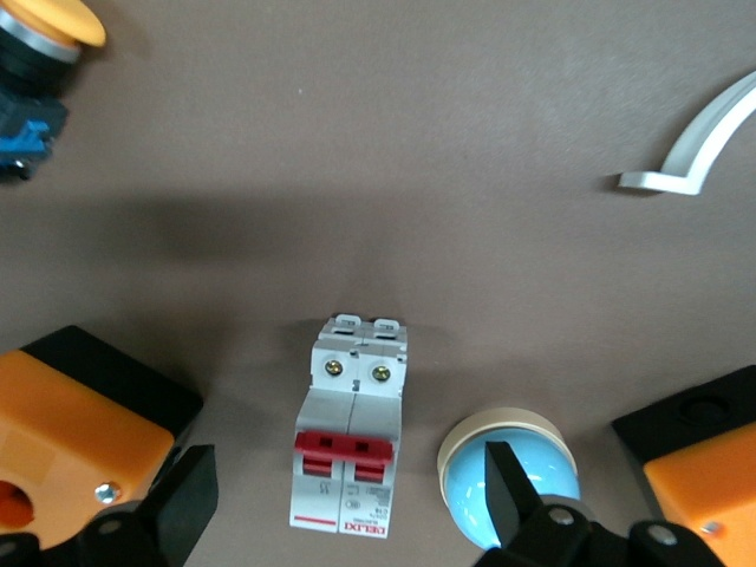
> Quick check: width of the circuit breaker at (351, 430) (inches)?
approximately 1.4 in
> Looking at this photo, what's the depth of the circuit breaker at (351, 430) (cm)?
approximately 15.5 cm
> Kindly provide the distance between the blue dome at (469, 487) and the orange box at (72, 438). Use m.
approximately 0.159 m
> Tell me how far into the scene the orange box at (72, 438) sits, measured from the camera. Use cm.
approximately 17.1 cm
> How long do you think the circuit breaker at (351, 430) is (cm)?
approximately 8.7 cm
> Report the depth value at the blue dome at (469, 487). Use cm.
approximately 19.4 cm
